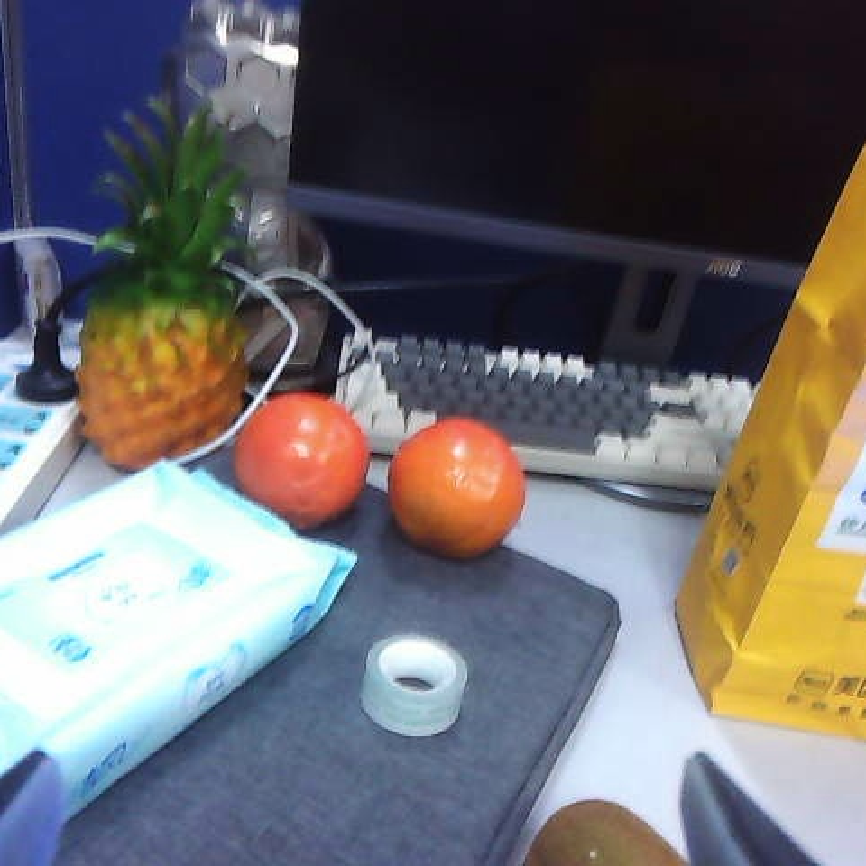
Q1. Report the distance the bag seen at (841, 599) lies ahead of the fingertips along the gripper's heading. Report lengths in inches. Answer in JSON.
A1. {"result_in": 10}

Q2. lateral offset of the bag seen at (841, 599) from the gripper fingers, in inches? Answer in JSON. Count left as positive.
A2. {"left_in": -8}

